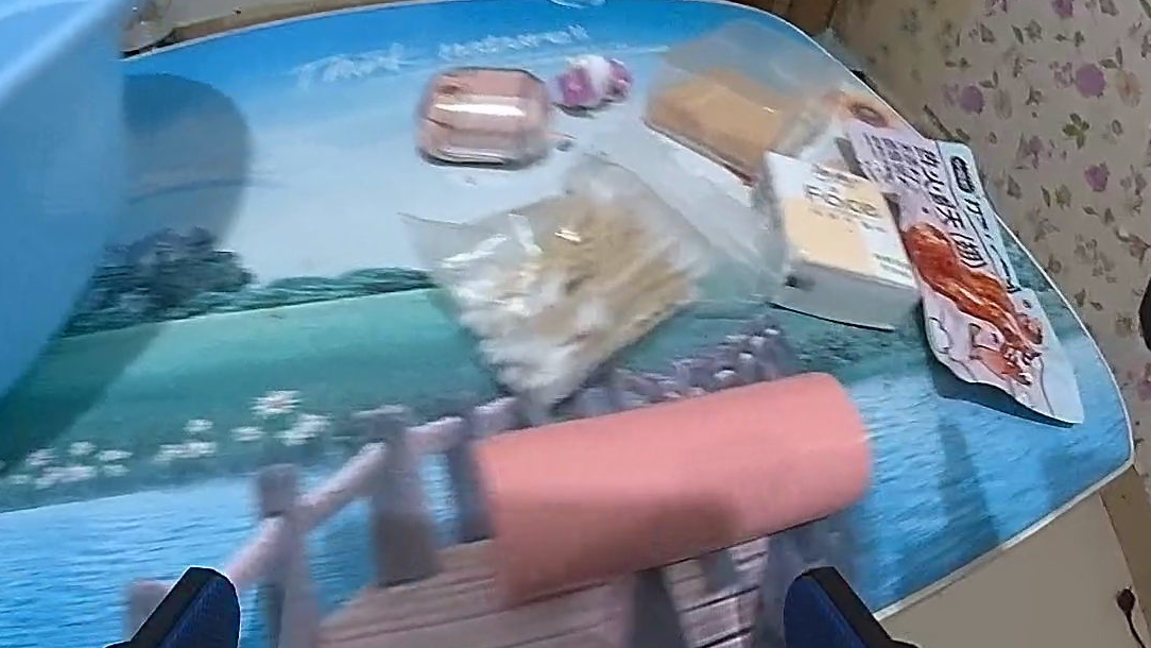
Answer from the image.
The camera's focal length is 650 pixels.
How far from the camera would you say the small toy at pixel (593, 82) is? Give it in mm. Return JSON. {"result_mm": 244}
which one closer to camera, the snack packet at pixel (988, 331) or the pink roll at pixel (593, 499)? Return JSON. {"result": "pink roll"}
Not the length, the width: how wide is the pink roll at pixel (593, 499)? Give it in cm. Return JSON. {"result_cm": 3.3}
